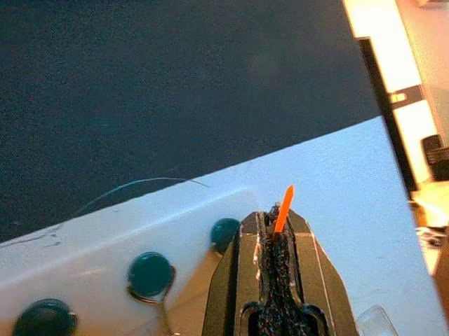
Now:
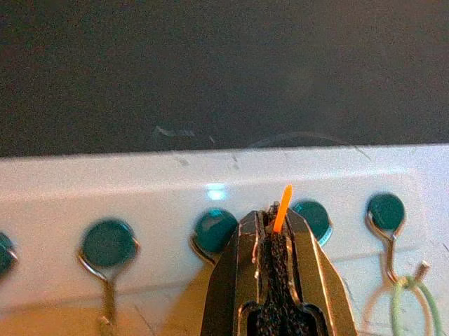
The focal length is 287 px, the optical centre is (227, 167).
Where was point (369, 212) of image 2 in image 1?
[214, 241]
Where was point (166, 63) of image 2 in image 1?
out of view
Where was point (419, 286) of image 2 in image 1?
hidden
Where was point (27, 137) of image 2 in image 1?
out of view
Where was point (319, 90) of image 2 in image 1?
[142, 131]
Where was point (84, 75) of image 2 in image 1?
out of view
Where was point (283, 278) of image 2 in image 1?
on the gripper
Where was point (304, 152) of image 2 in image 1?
[136, 202]
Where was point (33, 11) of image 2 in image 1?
out of view
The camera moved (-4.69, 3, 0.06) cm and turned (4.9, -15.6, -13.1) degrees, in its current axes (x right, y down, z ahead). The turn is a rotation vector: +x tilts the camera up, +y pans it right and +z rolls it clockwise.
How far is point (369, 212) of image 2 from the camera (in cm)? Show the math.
Same point in image 1: (214, 241)
Lens distortion: small
Without the rotation = (214, 241) rotated by (-4.9, 15.6, 13.1) degrees = (273, 273)
Shift in x = 273 - 369 = -96 px
Pixels from centre = 273 - 227 = 46 px
Depth = (focal length · move right - pixels from centre · move ahead) / shift = (287 · (-4.69) - 46 · 0.06) / (-96) = (-1346.03 - 2.76) / (-96) = -1348.79 / (-96) = 14.0 cm
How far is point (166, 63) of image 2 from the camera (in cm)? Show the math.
Same point in image 1: out of view, so can't triangulate
Estimated depth ≈ 13.1 cm
